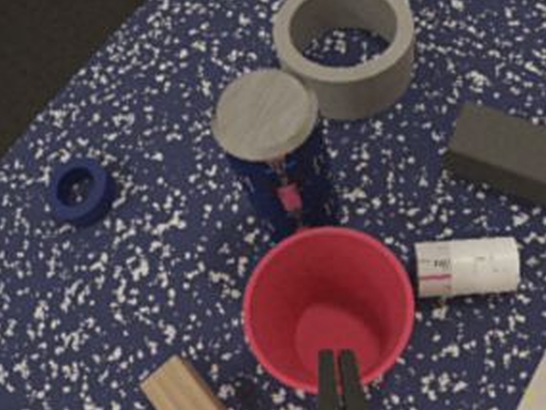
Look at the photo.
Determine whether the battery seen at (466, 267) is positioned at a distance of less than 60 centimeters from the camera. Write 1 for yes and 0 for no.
1
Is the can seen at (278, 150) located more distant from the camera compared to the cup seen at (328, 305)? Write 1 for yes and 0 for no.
0
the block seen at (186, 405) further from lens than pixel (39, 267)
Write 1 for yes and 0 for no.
0
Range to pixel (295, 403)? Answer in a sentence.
The distance between the lens and pixel (295, 403) is 36.4 centimeters.
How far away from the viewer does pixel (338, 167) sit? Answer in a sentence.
From the viewpoint of this photo, pixel (338, 167) is 42.4 centimeters away.
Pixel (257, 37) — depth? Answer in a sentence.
The distance between the camera and pixel (257, 37) comes out to 48.5 centimeters.
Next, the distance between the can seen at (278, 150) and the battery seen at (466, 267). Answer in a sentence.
The estimated distance from the battery seen at (466, 267) to the can seen at (278, 150) is 14.0 centimeters.
